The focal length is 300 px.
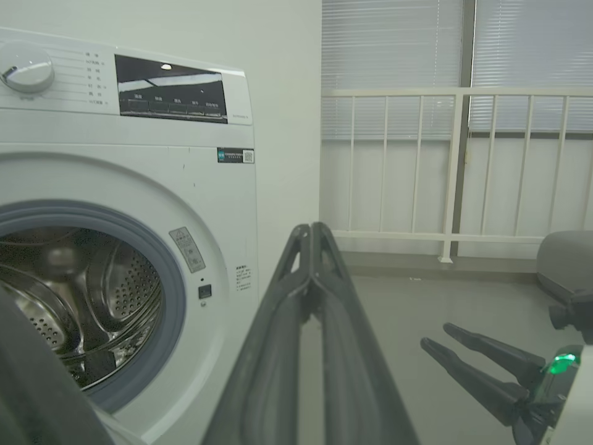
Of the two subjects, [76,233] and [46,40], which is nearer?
[46,40]

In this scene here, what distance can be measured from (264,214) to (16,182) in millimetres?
902

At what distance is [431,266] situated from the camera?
5.752ft

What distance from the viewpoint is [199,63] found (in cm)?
47.4

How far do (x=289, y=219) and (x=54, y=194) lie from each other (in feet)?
3.185

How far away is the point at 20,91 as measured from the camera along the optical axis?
358mm

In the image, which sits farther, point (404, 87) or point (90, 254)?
point (404, 87)

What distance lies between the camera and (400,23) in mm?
1602

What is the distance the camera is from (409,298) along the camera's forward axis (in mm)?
1520

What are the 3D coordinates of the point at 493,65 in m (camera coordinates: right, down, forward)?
(1.064, -0.851, 1.537)

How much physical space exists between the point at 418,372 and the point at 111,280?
3.195 feet

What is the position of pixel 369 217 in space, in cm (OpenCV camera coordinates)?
(46.9, -3.4, 195.1)

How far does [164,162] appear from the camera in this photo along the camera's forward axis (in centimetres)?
45.6

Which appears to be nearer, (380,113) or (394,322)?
(394,322)

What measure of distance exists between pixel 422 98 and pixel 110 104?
166.0 centimetres

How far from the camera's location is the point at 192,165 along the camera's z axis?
0.479 m

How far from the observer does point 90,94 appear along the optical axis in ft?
1.304

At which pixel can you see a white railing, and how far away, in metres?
(479, 93), 1.498 metres
